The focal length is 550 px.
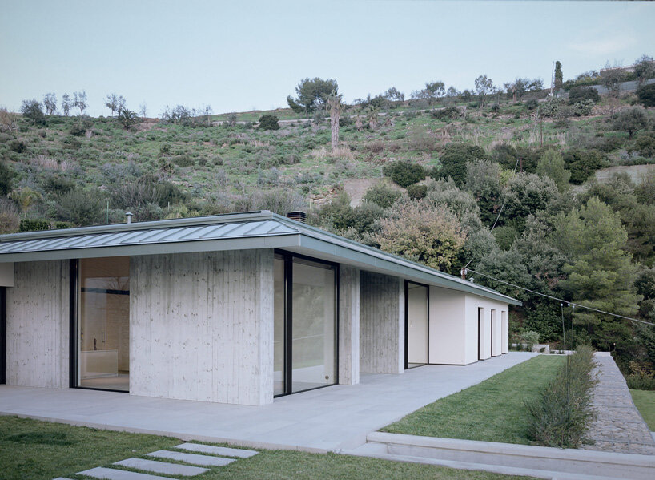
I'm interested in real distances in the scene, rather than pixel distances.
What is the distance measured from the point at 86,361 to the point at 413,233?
23647 millimetres

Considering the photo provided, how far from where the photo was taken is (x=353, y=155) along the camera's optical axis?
56.0 meters

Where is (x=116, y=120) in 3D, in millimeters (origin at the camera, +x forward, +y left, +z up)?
(59969, 23135, 13082)

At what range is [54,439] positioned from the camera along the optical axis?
20.1 ft

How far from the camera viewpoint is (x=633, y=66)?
70.6 metres

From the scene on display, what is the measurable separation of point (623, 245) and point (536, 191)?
8276mm

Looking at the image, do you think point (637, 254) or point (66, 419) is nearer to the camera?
point (66, 419)

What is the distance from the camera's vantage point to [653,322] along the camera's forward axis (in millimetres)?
25844

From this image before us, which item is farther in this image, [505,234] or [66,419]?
[505,234]

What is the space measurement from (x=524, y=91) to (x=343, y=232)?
1981 inches

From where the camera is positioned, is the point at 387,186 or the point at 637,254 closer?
the point at 637,254

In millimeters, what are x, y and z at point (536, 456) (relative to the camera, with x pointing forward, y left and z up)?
(5523, -2107, -2183)

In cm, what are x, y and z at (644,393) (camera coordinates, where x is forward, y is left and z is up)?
(1867, -1081, -522)

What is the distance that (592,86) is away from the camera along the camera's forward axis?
68438 mm

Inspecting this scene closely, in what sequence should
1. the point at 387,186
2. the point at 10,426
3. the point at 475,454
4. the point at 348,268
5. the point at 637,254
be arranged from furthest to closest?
the point at 387,186 → the point at 637,254 → the point at 348,268 → the point at 10,426 → the point at 475,454

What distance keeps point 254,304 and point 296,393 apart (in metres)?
2.43

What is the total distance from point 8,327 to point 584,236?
26836mm

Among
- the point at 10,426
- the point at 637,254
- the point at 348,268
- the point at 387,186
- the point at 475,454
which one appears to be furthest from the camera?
the point at 387,186

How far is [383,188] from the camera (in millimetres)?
40844

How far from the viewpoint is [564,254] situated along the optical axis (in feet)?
101

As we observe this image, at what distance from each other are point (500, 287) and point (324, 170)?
2476 centimetres

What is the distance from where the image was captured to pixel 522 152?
4488cm

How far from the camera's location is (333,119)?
189 feet
